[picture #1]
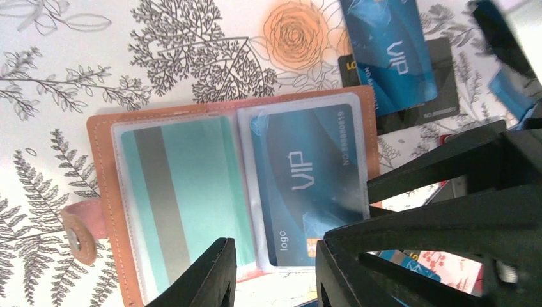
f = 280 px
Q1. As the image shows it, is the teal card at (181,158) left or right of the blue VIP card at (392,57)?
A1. Left

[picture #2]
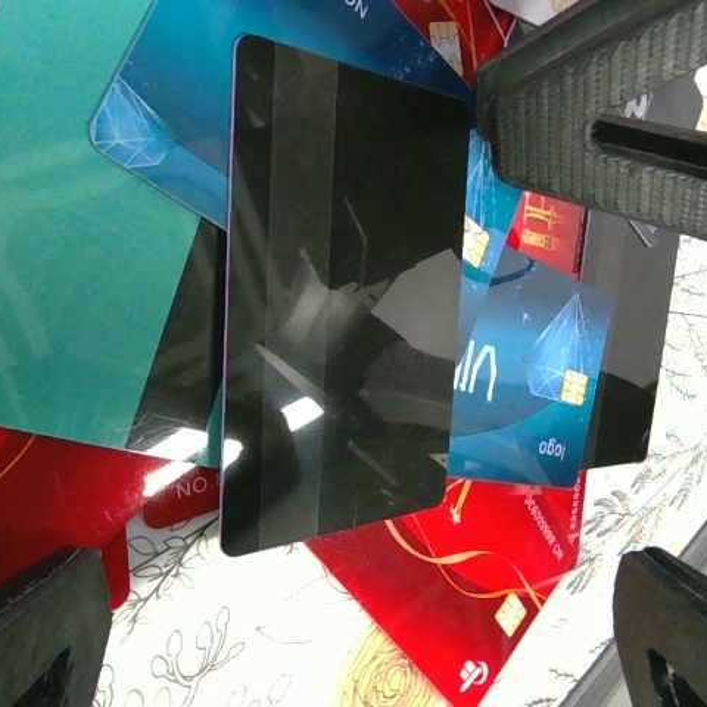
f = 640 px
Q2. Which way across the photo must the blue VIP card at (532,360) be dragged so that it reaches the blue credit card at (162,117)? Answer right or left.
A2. Left

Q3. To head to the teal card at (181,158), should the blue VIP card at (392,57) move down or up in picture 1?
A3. Down

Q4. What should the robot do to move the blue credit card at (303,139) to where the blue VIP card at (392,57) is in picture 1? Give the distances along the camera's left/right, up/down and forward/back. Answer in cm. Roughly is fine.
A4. 6 cm to the right / 5 cm up / 3 cm forward

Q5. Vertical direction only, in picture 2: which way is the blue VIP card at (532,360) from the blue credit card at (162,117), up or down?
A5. Down

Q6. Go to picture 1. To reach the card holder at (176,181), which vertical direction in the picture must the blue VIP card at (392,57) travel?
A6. Down

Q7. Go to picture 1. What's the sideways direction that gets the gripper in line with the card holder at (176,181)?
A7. Left

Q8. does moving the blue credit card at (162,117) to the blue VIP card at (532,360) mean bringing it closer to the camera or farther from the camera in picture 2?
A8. Farther

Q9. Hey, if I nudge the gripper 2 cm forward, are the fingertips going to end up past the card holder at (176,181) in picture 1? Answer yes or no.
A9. No

